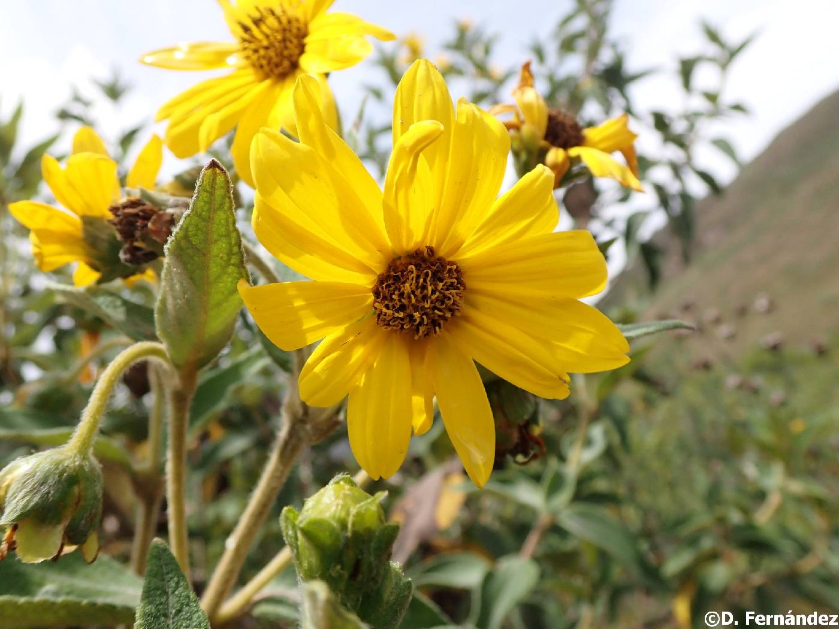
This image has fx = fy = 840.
A straight line from the green leaf at 201,275 to the yellow petal at 560,329 would be 6 centimeters long.
Lengthwise, the yellow petal at 560,329 comes in at around 3 centimeters.
For the yellow petal at 560,329, the width is 1 centimeter.
At full length, the green leaf at 201,275 measures close to 3 centimeters.
